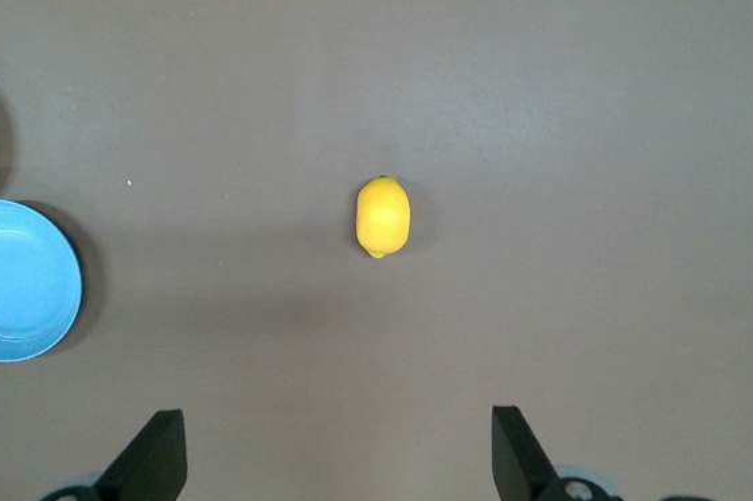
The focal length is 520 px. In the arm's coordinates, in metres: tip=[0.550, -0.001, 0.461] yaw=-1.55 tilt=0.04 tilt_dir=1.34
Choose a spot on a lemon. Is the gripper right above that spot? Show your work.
Lemon: at (383, 219)
Spot straight below the gripper: (372, 242)
Gap right in the image ≈ 0.013 m
Gap up in the image ≈ 0.026 m
Image right, in the arm's axes = (cos(yaw), sin(yaw)) = (cos(-1.55), sin(-1.55)) = (0.021, -1.000)
Image up, in the arm's axes = (-sin(yaw), cos(yaw)) = (1.000, 0.021)
Move = gap right × image right + gap up × image up = 0.013 × (0.021, -1.000) + 0.026 × (1.000, 0.021) = (0.026, -0.012) m
New position = tip + move = (0.550, -0.001) + (0.026, -0.012) = (0.576, -0.013) m
Distance to move = √(0.026² + (-0.012)²) = 0.029 m
Lined up (within 0.02 m)? 0.029 ≥ 0.02, so no
